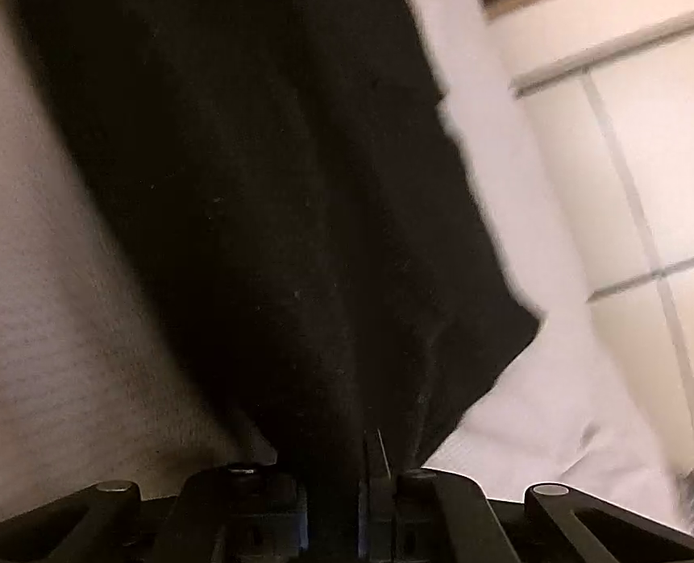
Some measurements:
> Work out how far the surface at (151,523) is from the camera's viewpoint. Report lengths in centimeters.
8.1 cm
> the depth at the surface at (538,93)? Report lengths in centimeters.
212.1 cm
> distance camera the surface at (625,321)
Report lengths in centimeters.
203.9 cm
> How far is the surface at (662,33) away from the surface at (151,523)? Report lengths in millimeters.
2360 mm
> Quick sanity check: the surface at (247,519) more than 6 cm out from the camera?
yes
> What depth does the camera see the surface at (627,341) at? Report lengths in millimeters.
2041 mm
